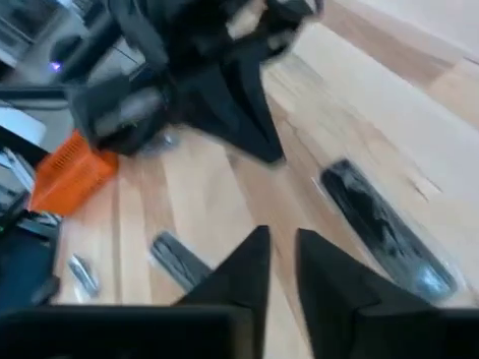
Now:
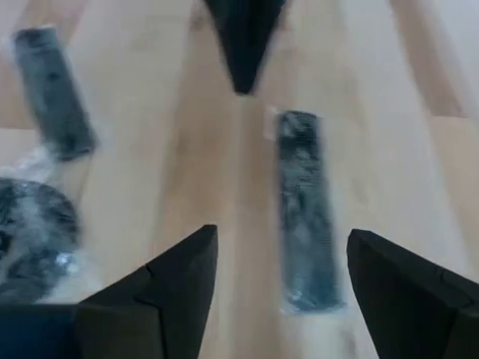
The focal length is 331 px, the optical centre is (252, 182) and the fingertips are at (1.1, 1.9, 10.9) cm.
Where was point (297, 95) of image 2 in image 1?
[324, 151]
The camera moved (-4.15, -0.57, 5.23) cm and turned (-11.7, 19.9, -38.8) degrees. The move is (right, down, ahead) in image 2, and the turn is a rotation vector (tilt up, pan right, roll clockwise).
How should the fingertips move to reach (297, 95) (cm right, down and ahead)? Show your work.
Match in image 1: (324, 151)
Lens distortion: small
With the camera's turn undone = (324, 151) rotated by (11.7, -19.9, 38.8) degrees = (242, 102)
Disparity in x = 242 - 297 = -55 px
Pixels from centre = 242 - 252 = -10 px
Depth = (focal length * move right - pixels from centre * move ahead) / disparity = (331 * (-4.15) - (-10) * 5.23) / (-55) = (-1373.65 - (-52.3)) / (-55) = -1321.35 / (-55) = 24.0 cm
Right of the camera = (x - centre x) * depth / focal length = (297 - 252) * 24.0 / 331 = 3.3 cm
Down from the camera = (y - centre y) * depth / focal length = (95 - 182) * 24.0 / 331 = -6.3 cm
From the fingertips = (right, down, depth) - fingertips = (3.3, -6.3, 24.0) - (1.1, 1.9, 10.9) = (2.2, -8.2, 13.1) cm
Between the fingers? no
